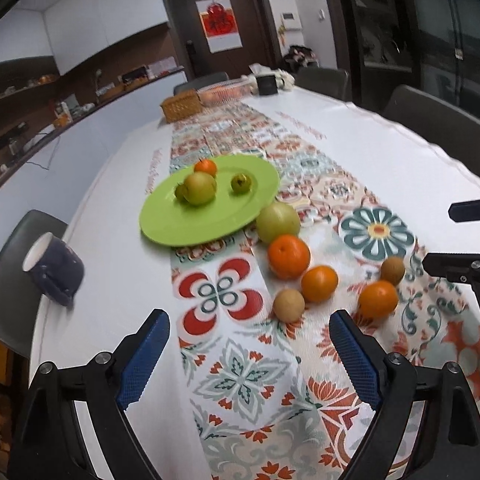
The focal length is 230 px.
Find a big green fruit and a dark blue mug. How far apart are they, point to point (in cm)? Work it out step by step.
Big green fruit: pixel (278, 222), depth ~ 22.9 cm
Dark blue mug: pixel (54, 271), depth ~ 23.7 cm
Difference in the image plane ~ 31.5 cm
Depth difference = 23.7 - 22.9 = 0.8 cm
Straight-line distance = sqrt(difference in the image plane**2 + depth difference**2) = sqrt(31.5**2 + 0.8**2) = 31.5 cm
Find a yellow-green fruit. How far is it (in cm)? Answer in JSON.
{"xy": [198, 187], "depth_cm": 29.9}
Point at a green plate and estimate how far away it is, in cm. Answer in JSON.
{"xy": [178, 229], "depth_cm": 29.8}
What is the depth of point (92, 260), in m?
0.32
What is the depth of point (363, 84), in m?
1.39
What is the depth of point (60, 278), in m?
0.25
